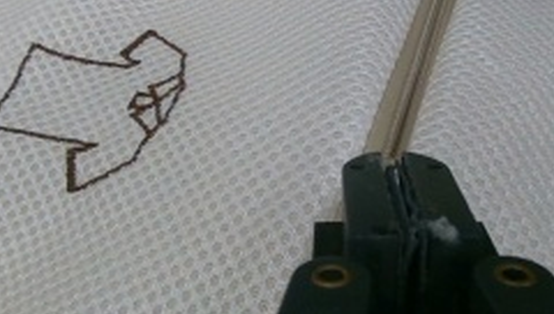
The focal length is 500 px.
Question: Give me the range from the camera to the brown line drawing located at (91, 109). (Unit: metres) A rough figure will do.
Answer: 0.17 metres

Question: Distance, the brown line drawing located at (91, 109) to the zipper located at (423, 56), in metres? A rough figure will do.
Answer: 0.11 metres

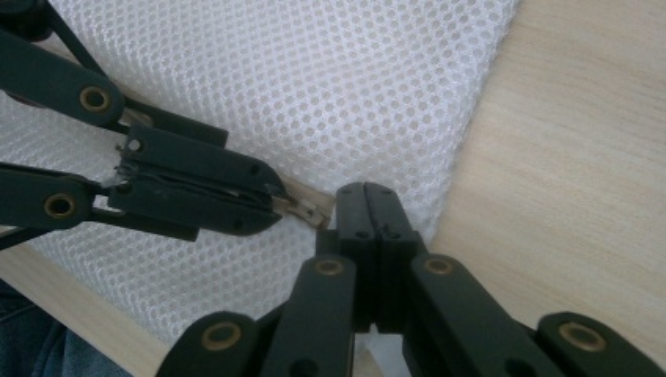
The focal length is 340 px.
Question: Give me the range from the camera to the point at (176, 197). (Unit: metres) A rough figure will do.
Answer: 0.09 metres

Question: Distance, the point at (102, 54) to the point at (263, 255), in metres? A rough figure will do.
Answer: 0.10 metres

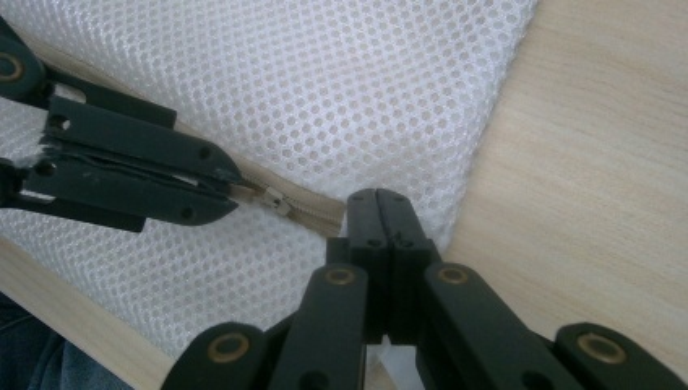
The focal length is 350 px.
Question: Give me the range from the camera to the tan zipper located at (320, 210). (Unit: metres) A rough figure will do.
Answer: 0.11 metres

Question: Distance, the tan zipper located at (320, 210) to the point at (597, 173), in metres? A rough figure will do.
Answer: 0.08 metres

